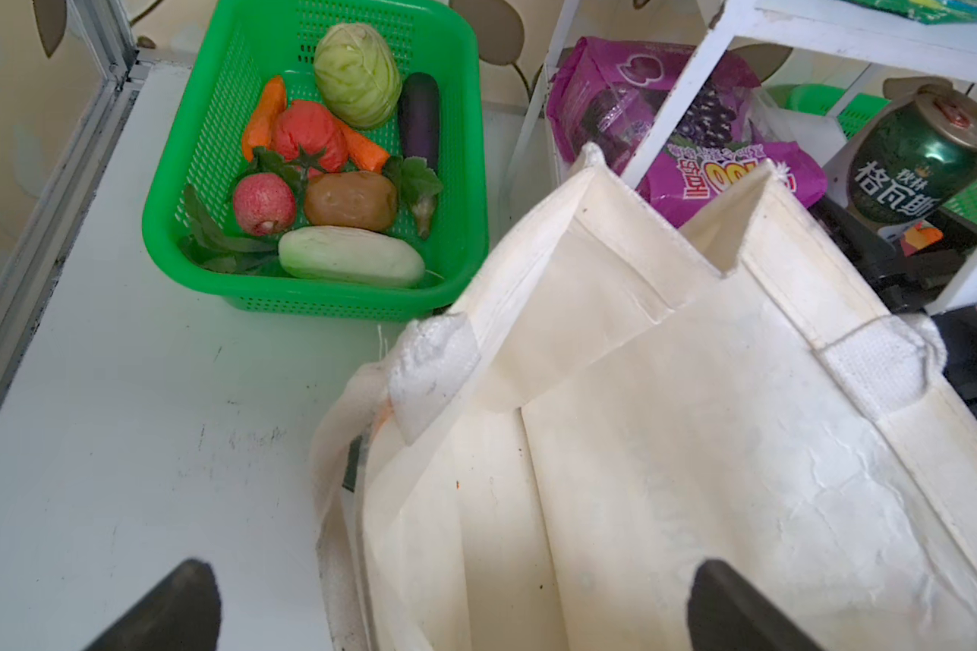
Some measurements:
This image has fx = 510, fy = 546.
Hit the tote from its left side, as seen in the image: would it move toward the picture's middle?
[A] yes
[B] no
B
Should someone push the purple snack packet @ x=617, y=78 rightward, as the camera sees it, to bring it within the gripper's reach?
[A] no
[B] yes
A
